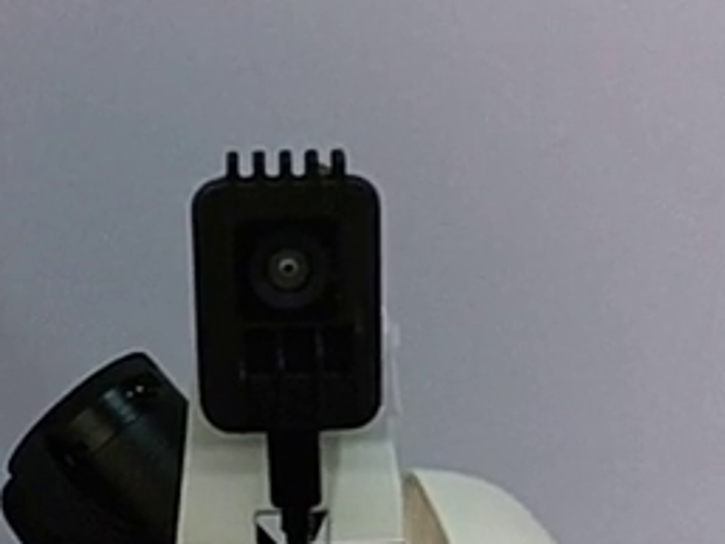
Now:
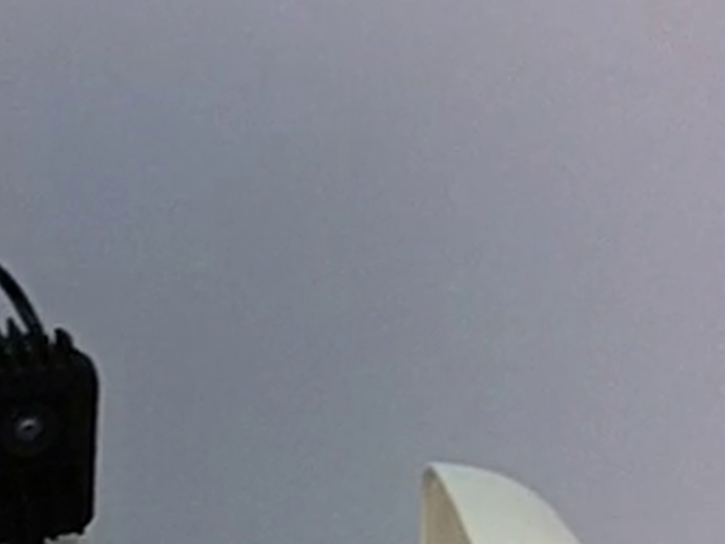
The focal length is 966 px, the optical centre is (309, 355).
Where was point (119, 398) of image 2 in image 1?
[412, 356]
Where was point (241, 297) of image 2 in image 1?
[560, 259]
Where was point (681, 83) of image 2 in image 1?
out of view
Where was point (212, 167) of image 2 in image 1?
[543, 110]
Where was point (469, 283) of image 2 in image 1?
out of view
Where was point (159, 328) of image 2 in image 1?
[465, 283]
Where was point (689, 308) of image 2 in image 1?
out of view
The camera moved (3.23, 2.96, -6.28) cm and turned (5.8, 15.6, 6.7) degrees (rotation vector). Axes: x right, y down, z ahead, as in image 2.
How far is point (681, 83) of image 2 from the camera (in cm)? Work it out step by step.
In image 1: out of view, so can't triangulate
Estimated depth: about 67.0 cm
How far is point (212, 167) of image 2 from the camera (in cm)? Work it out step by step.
In image 1: (543, 110)
Lens distortion: too large to triangulate
Estimated depth: about 58.9 cm
